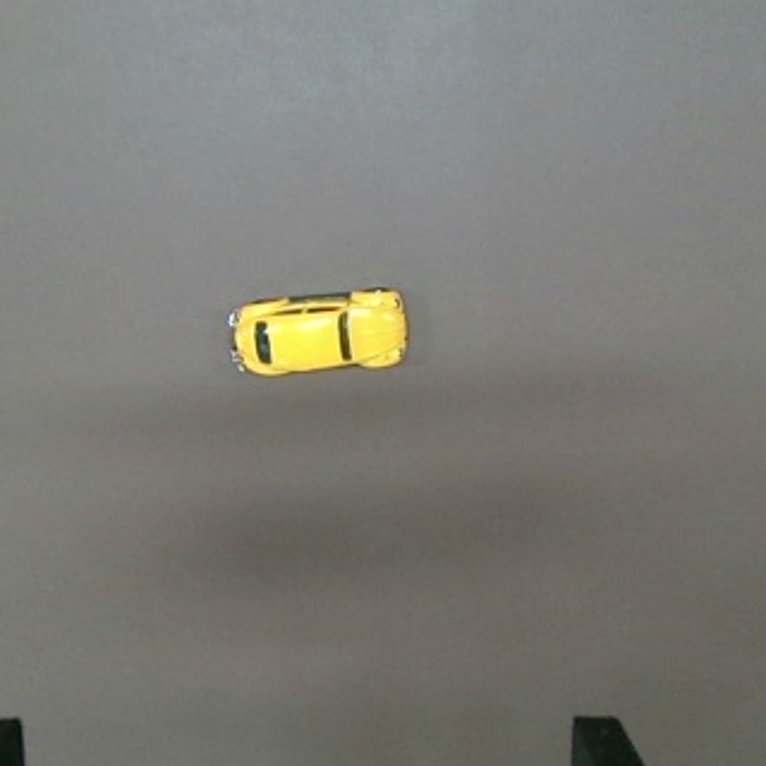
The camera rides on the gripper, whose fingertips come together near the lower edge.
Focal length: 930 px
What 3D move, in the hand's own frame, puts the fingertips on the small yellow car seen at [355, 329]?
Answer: Right: 0.007 metres, up: 0.059 metres and forward: 0.407 metres
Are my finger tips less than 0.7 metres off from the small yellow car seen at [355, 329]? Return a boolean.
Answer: True
